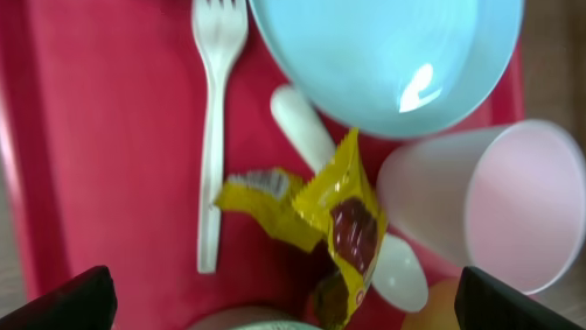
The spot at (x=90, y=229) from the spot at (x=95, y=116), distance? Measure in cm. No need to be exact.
6 centimetres.
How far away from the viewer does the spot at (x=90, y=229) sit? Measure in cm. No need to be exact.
18 centimetres.
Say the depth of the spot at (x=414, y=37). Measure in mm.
237 millimetres.
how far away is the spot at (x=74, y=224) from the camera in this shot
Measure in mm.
182 millimetres.
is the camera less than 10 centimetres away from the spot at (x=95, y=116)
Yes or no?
No.
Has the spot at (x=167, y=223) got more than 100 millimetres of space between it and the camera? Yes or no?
Yes.
